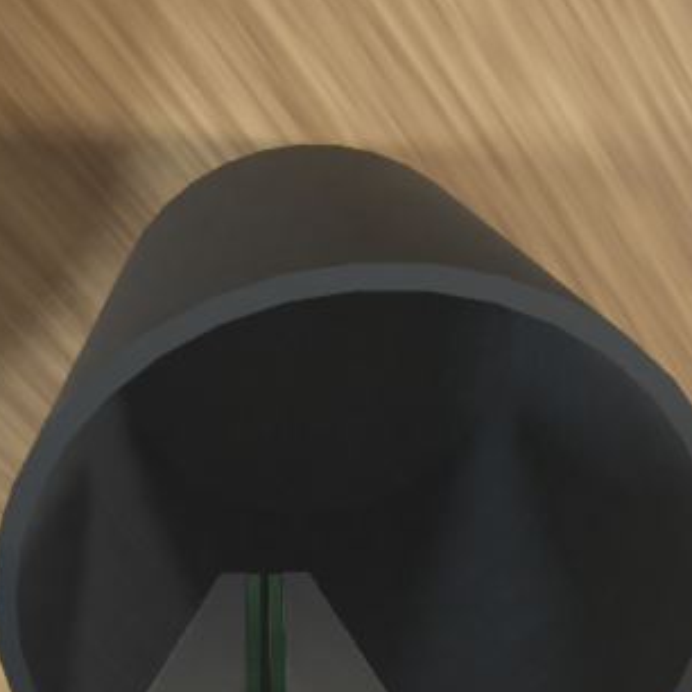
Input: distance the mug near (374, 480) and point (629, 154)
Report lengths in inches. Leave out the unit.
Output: 3.7
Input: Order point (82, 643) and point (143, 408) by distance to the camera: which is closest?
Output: point (82, 643)
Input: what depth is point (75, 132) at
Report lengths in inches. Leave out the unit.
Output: 6.0
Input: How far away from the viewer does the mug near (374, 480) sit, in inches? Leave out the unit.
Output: 7.5
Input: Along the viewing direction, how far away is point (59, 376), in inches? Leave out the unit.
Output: 6.8
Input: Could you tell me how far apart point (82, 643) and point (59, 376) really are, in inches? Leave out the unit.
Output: 3.0
